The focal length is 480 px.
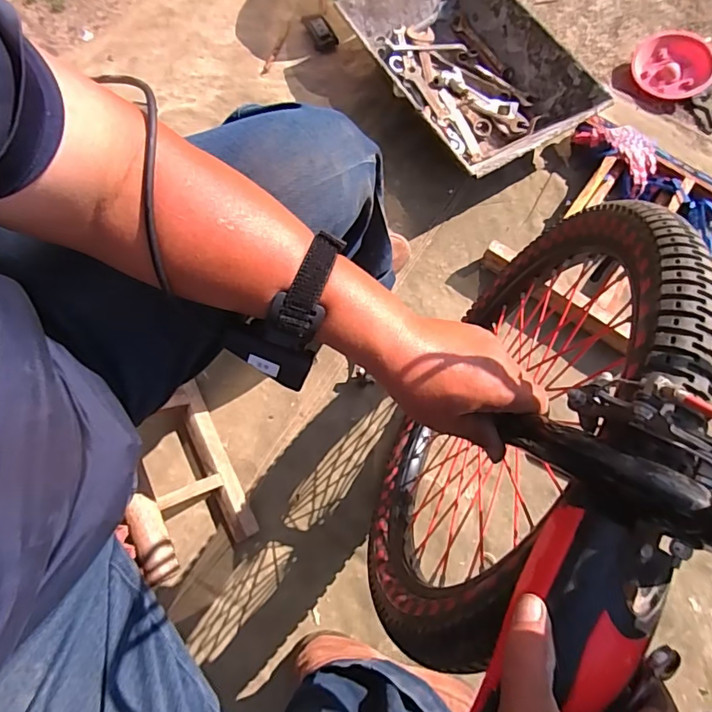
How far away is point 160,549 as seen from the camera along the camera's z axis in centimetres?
45.9

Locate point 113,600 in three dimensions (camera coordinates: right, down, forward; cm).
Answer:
(-17.8, 17.8, 37.6)

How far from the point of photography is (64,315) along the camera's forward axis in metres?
0.366

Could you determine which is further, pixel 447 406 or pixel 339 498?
pixel 339 498

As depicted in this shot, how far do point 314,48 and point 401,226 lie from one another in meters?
0.466

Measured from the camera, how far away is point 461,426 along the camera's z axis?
362mm

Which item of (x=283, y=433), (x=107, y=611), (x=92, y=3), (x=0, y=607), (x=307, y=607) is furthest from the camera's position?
(x=92, y=3)

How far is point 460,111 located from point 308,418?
64.7 cm

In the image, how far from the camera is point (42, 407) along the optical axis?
0.265 m

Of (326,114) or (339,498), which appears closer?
(326,114)

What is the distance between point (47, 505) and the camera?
0.864ft

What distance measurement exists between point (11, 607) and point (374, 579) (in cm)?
37.4

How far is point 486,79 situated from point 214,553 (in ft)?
3.238

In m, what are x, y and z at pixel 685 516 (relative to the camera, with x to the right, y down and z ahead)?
(0.171, 0.082, 0.245)

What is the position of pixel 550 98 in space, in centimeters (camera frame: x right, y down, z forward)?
(37.2, -49.1, 86.0)

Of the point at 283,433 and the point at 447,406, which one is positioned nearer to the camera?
the point at 447,406

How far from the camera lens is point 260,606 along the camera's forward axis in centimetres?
71.9

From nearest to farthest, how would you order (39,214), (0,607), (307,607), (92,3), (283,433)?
(0,607), (39,214), (307,607), (283,433), (92,3)

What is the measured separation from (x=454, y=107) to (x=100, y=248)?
80.3 centimetres

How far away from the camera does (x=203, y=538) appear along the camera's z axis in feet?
2.440

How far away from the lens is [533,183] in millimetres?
865

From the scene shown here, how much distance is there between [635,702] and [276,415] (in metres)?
0.615

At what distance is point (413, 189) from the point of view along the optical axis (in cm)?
88.9
